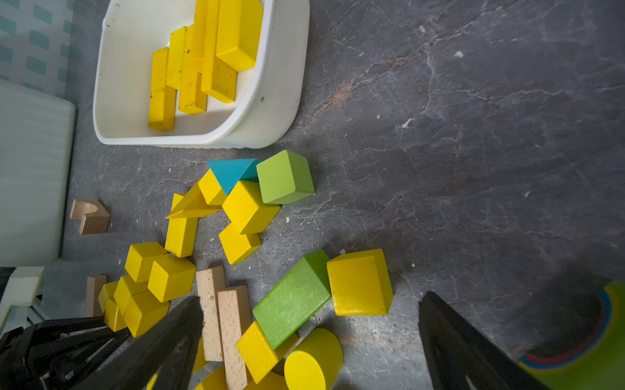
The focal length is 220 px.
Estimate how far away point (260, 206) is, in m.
0.168
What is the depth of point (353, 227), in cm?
16.0
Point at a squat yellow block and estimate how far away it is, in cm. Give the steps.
Location: (250, 214)
Edges: (232, 190), (266, 227)
Span in pixels = sqrt((266 - 232)^2 + (227 - 190)^2) = 50 px
True span ≈ 4.1 cm
Depth = focal length * true span / span in pixels = 220 * 4.1 / 50 = 18.0 cm
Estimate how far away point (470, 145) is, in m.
0.130
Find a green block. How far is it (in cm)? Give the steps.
Location: (300, 293)
Edges: (280, 281), (312, 315)
Span in pixels = sqrt((312 - 280)^2 + (315 - 281)^2) = 47 px
True span ≈ 2.9 cm
Depth = focal length * true span / span in pixels = 220 * 2.9 / 47 = 13.6 cm
